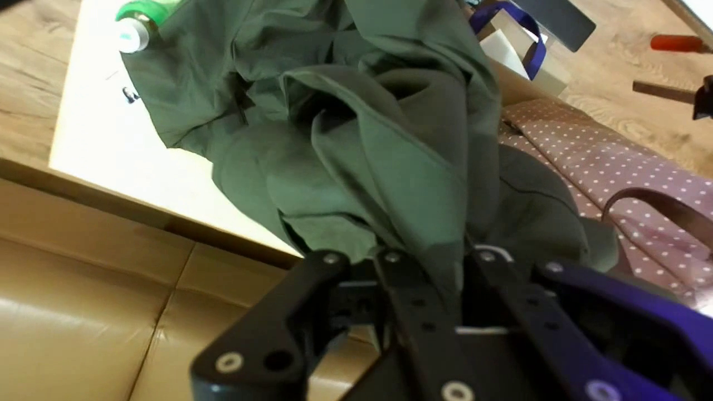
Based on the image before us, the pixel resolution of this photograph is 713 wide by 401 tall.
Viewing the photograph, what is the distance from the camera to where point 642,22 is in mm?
1092

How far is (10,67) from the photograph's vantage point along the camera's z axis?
3.465 ft

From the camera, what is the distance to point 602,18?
3.526 feet

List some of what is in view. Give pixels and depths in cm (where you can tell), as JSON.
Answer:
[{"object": "white cap", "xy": [132, 36], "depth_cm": 42.7}, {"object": "dark green garment", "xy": [334, 156]}, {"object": "purple handle", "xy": [538, 55], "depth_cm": 90.2}, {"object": "light wooden table", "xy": [140, 167], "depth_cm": 70.4}, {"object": "bag", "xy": [640, 172], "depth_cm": 46.8}]

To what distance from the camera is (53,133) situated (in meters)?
1.146

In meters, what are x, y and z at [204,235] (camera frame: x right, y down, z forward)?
(-0.481, 0.107, 1.268)

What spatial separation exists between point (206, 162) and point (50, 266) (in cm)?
51.2

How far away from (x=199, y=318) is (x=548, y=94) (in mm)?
895

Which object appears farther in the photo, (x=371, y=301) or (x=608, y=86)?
(x=608, y=86)

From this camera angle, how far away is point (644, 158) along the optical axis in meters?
0.490

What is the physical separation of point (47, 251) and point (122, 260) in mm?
152

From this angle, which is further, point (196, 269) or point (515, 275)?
point (196, 269)

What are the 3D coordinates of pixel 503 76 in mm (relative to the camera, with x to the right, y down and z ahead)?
(249, -216, 703)

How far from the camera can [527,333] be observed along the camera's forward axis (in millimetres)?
89

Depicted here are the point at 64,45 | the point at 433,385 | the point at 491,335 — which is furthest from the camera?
the point at 64,45

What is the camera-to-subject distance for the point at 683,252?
1.312 feet

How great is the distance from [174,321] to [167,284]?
12.0 centimetres

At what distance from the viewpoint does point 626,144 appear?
53.2 cm
